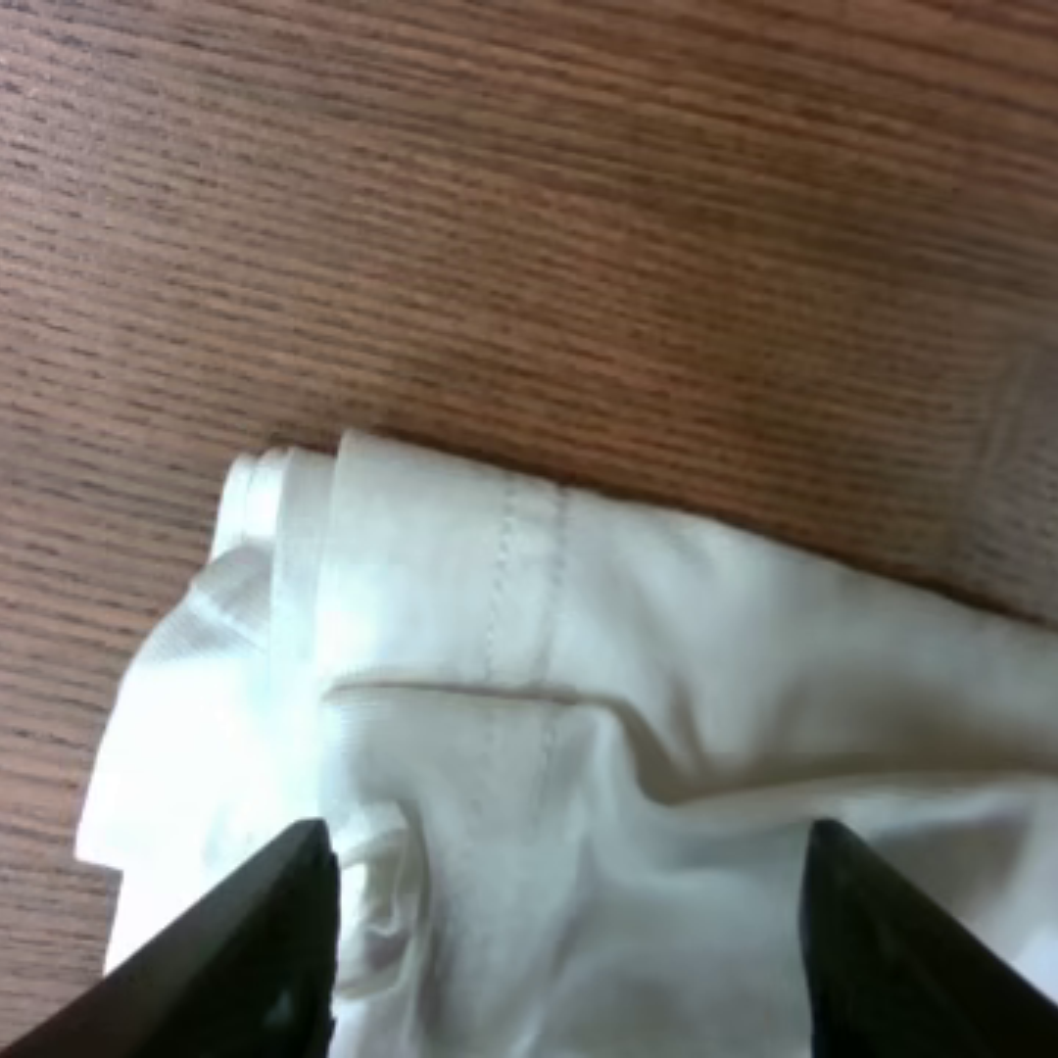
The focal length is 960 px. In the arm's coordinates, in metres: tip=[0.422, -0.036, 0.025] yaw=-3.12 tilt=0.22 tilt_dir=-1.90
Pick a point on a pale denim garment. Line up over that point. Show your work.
Pale denim garment: pixel (501, 665)
Spot straight below the gripper: (556, 758)
Error right in the image ≈ -0.007 m
Error up in the image ≈ 0.011 m
Image right, in the arm's axes = (cos(yaw), sin(yaw)) = (cos(-3.12), sin(-3.12)) = (-1.000, -0.022)
Image up, in the arm's axes = (-sin(yaw), cos(yaw)) = (0.022, -1.000)
Move = error right × image right + error up × image up = -0.007 × (-1.000, -0.022) + 0.011 × (0.022, -1.000) = (0.007, -0.011) m
New position = tip + move = (0.422, -0.036) + (0.007, -0.011) = (0.429, -0.047) m
Length of the move = √(0.007² + (-0.011)²) = 0.013 m
Lined up already (within 0.02 m)? 0.013 < 0.02, so yes
